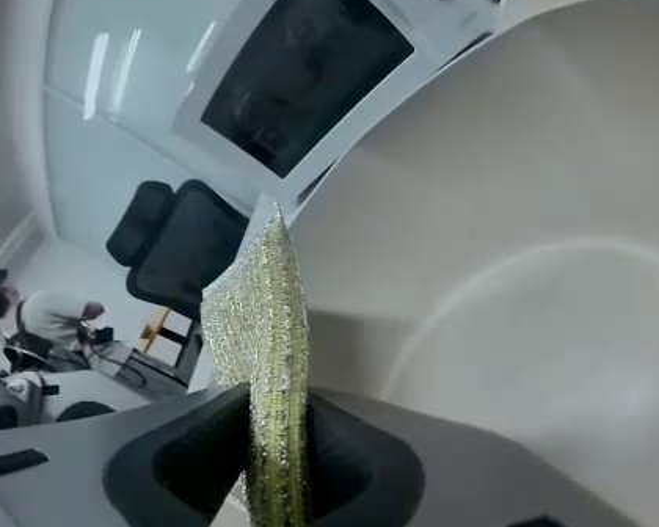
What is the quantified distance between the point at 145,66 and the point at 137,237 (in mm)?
1007

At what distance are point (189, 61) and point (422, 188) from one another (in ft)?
4.591

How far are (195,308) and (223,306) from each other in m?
0.855

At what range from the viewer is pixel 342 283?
0.152 meters

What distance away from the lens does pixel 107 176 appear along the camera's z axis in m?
1.324

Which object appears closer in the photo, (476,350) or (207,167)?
(476,350)

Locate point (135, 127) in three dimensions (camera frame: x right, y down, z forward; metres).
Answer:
(-1.190, -0.901, 1.071)

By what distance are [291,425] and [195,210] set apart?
94.5cm

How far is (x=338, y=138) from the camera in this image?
0.330 meters

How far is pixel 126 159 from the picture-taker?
1233mm

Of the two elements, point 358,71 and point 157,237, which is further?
point 157,237

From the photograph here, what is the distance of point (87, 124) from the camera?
0.960 meters

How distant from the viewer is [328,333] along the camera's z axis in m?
0.149

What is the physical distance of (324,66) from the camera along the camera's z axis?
257 millimetres

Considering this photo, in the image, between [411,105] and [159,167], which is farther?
[159,167]

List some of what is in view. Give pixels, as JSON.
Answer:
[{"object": "green-gold mesh scrubber", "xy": [273, 367]}]

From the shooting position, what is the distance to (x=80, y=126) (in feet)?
3.125

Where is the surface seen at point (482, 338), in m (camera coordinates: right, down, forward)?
(0.088, 0.041, 0.127)
